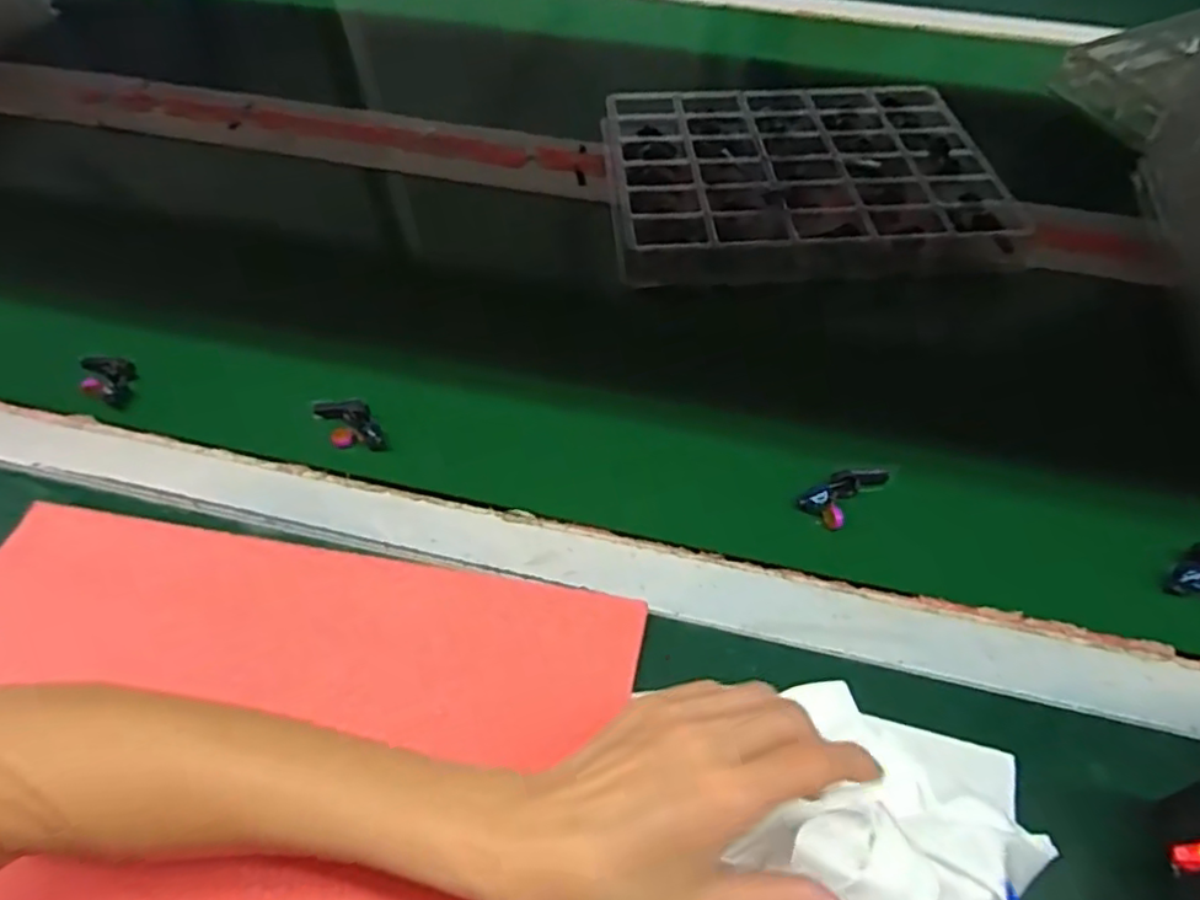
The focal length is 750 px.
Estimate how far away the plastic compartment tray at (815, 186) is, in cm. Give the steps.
Edges: (607, 194), (1003, 183)
Real size ≈ 30.8 cm
Apparent size = √((1003 − 607)² + (194 − 183)²) = 396 px
Distance = focal length × real size ÷ apparent size = 750 × 30.8 ÷ 396 = 58.3 cm
